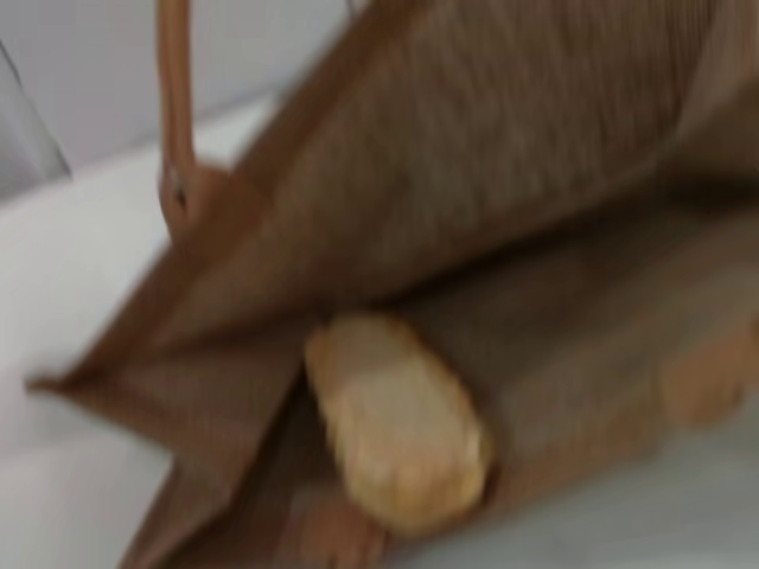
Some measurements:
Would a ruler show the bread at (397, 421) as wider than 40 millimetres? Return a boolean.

true

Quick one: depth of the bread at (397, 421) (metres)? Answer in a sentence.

The bread at (397, 421) appears at a camera distance of 0.305 metres.

